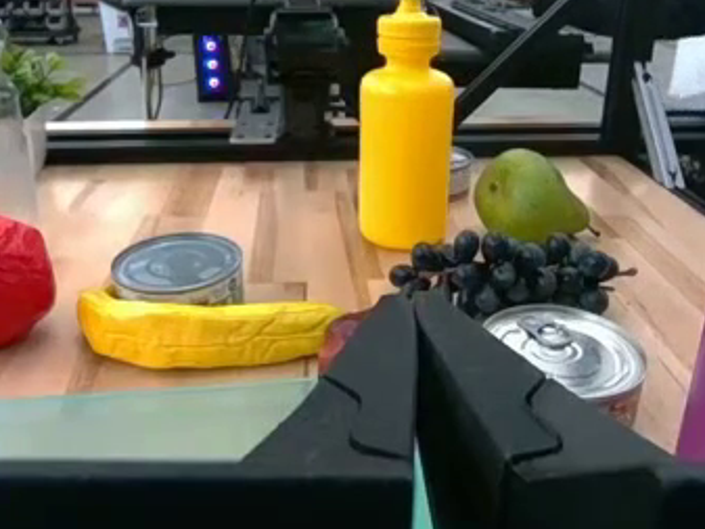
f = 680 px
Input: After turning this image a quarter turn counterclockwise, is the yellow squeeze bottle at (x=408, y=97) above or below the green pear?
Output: below
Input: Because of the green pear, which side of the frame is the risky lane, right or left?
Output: right
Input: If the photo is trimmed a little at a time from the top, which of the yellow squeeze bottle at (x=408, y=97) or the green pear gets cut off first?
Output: the yellow squeeze bottle
